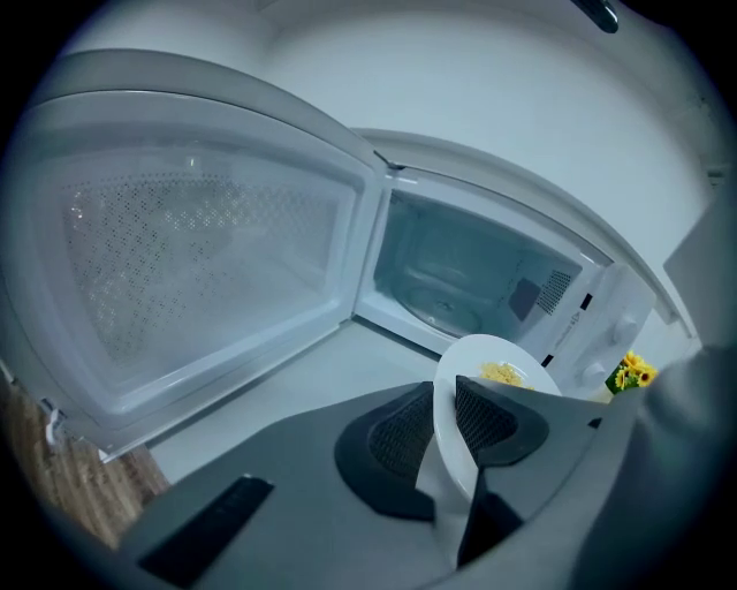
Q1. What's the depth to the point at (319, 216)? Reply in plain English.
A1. Seen from the camera, the point at (319, 216) lies at a depth of 0.164 metres.

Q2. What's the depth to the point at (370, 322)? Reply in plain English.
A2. Seen from the camera, the point at (370, 322) lies at a depth of 0.330 metres.

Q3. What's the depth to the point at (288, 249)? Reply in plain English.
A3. Seen from the camera, the point at (288, 249) lies at a depth of 0.151 metres.

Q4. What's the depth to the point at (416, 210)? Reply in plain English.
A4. Seen from the camera, the point at (416, 210) lies at a depth of 0.397 metres.

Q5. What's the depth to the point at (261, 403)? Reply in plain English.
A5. Seen from the camera, the point at (261, 403) lies at a depth of 0.146 metres.

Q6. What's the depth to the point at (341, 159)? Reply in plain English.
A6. Seen from the camera, the point at (341, 159) lies at a depth of 0.139 metres.

